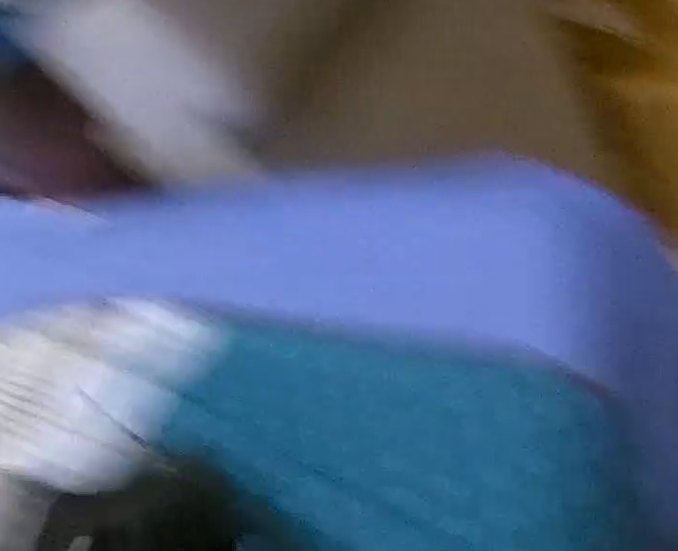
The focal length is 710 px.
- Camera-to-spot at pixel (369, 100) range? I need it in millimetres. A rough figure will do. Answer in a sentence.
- The depth of the spot at pixel (369, 100) is 488 millimetres.
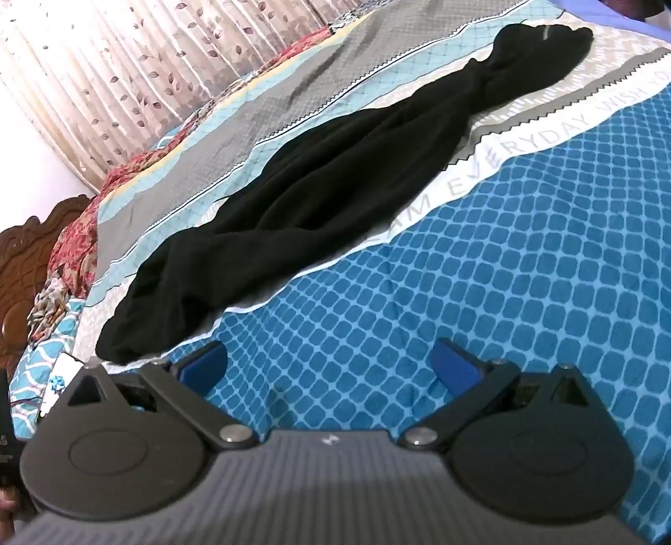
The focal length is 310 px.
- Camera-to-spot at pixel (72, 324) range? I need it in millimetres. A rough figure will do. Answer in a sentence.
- The depth of the spot at pixel (72, 324) is 665 millimetres.
